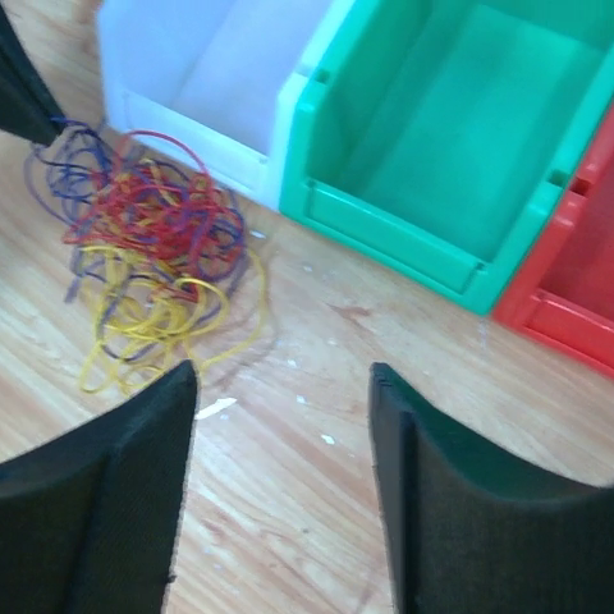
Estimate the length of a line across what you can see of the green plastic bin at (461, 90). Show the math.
Real size ≈ 12.0 cm
Opposite edges: (338, 33), (577, 163)
Size in the image = √((577 − 338)² + (163 − 33)²) = 272 px
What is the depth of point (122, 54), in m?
0.294
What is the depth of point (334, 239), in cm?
29.4
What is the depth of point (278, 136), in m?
0.266
